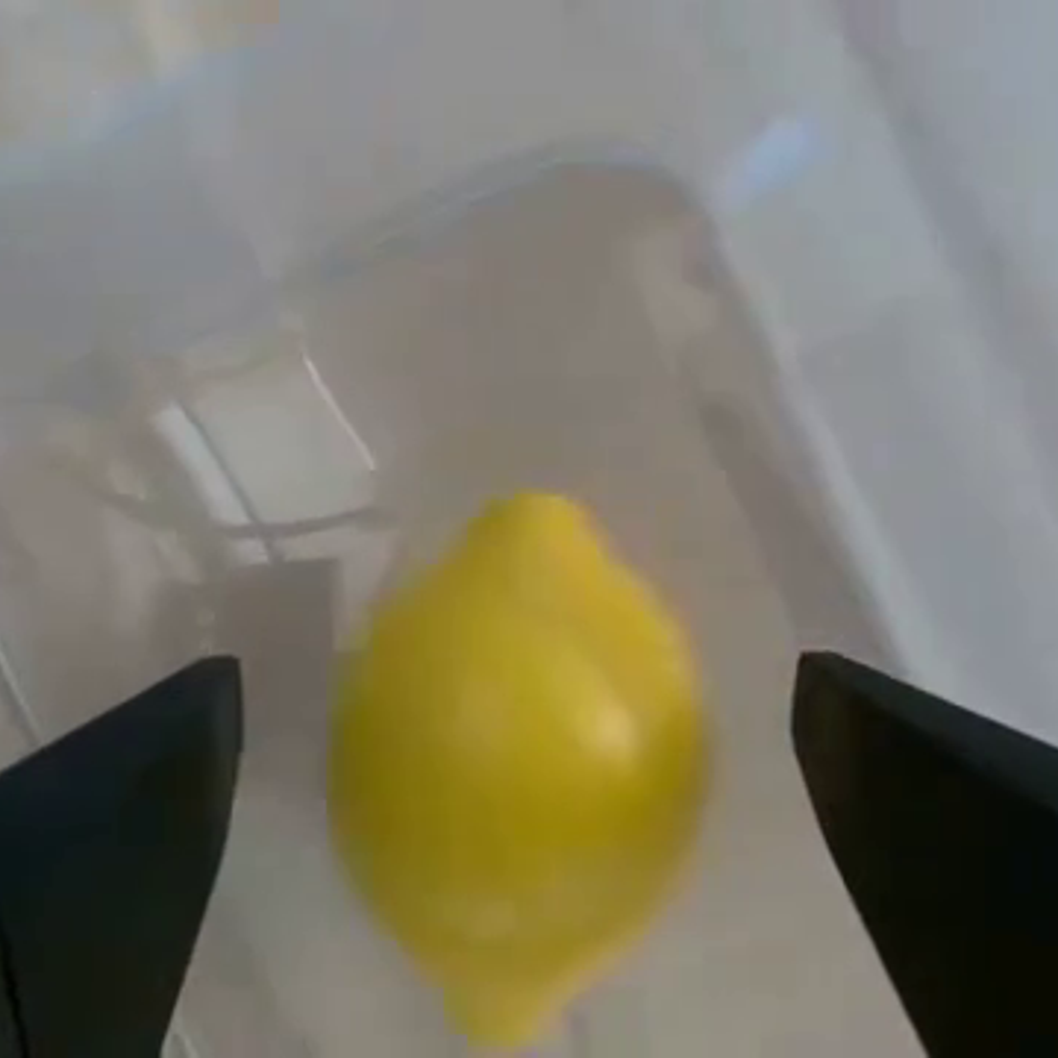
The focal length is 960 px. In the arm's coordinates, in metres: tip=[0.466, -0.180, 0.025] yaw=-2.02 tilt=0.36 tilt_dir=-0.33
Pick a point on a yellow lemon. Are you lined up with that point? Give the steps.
Yellow lemon: at (521, 733)
Spot straight below the gripper: (527, 696)
Gap right in the image ≈ 0.000 m
Gap up in the image ≈ -0.004 m
Image right, in the arm's axes = (cos(yaw), sin(yaw)) = (cos(-2.02), sin(-2.02)) = (-0.434, -0.901)
Image up, in the arm's axes = (-sin(yaw), cos(yaw)) = (0.901, -0.434)
Move = gap right × image right + gap up × image up = 0.000 × (-0.434, -0.901) + (-0.004) × (0.901, -0.434) = (-0.004, 0.002) m
Goal = tip + move = (0.466, -0.180) + (-0.004, 0.002) = (0.462, -0.178) m
Length of the move = √((-0.004)² + 0.002²) = 0.004 m
Lined up (within 0.02 m)? 0.004 < 0.02, so yes
